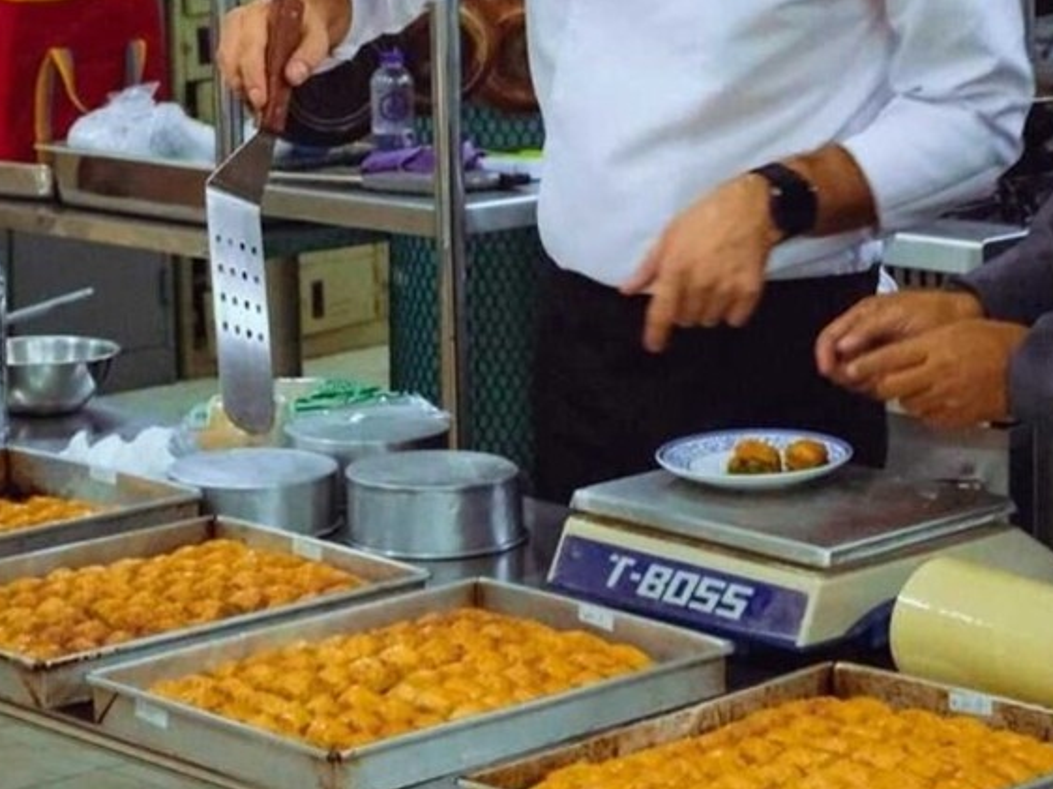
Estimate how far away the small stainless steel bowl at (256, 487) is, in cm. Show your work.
Opposite edges: (172, 466), (341, 500)
True size ≈ 15.6 cm
Size in the image = √((341 - 172)² + (500 - 466)²) = 172 px
Focal length ≈ 3110 px
Depth = focal length · true size / size in the image = 3110 · 15.6 / 172 = 282.1 cm
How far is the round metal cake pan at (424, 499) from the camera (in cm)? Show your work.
Opposite edges: (346, 506), (524, 506)
True size ≈ 15.3 cm
Size in the image = 524 - 346 = 178 px
Depth = focal length · true size / size in the image = 3110 · 15.3 / 178 = 267.3 cm
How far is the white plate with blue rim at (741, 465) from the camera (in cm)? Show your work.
Opposite edges: (654, 460), (851, 460)
True size ≈ 16.4 cm
Size in the image = 851 - 654 = 197 px
Depth = focal length · true size / size in the image = 3110 · 16.4 / 197 = 258.9 cm
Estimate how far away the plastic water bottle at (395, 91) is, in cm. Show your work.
Opposite edges: (393, 46), (392, 149)
True size ≈ 14.7 cm
Size in the image = √((393 - 392)² + (149 - 46)²) = 103 px
Depth = focal length · true size / size in the image = 3110 · 14.7 / 103 = 443.9 cm
